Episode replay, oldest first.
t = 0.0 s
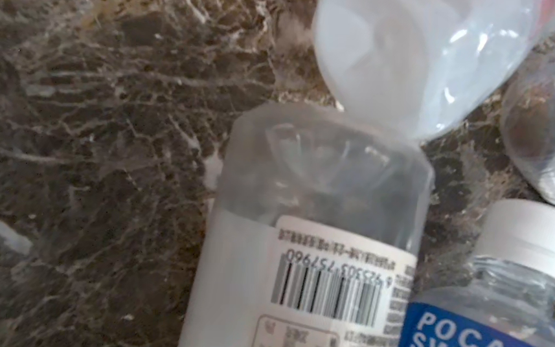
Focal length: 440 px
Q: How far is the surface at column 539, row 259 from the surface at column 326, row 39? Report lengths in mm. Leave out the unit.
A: 89
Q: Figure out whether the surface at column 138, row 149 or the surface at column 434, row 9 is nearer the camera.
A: surface at column 434, row 9
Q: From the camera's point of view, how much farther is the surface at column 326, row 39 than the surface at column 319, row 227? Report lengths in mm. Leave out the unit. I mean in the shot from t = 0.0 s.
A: 34
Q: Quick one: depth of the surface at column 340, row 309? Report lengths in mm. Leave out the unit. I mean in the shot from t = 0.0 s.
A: 93
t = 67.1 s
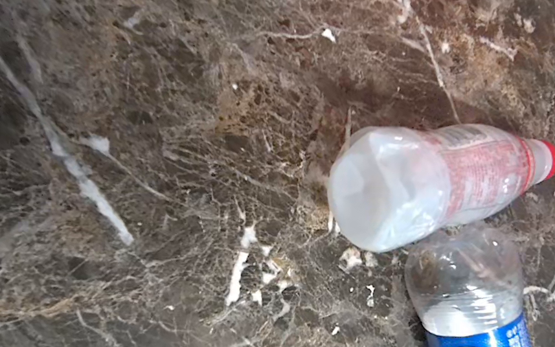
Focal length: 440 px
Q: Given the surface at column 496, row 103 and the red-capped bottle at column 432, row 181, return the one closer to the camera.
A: red-capped bottle at column 432, row 181
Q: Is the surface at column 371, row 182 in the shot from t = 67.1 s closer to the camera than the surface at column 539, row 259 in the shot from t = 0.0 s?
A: Nope
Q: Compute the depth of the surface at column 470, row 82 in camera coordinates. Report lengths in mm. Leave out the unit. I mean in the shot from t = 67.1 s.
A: 325
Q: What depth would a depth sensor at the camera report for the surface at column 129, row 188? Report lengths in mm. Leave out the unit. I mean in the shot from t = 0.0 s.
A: 137
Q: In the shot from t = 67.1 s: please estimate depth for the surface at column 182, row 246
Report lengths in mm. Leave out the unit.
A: 206
